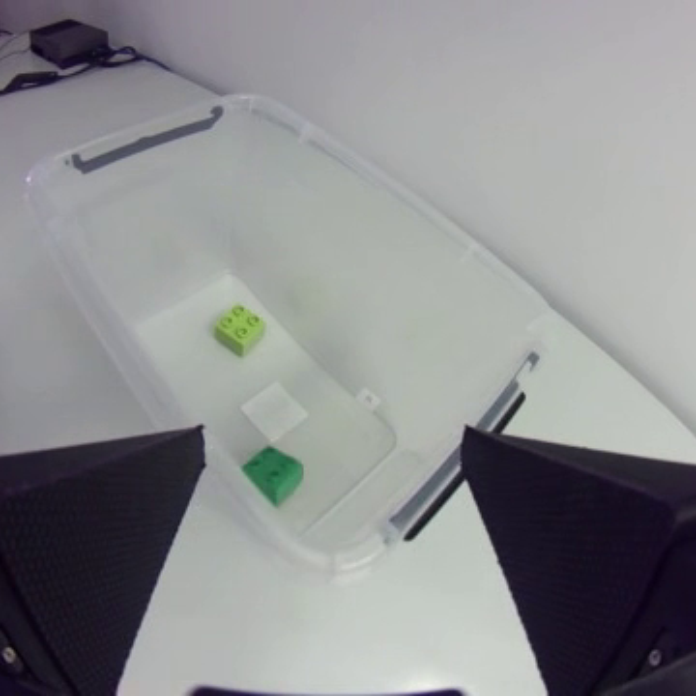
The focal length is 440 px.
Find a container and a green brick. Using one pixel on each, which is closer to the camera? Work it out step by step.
Container: at (211, 211), depth ≈ 35.3 cm
Green brick: at (271, 470), depth ≈ 28.7 cm
Comparison: 28.7 < 35.3
Closer to the camera: green brick
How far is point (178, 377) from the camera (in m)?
0.346
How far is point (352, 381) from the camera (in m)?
0.376
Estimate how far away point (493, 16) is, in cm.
35.0
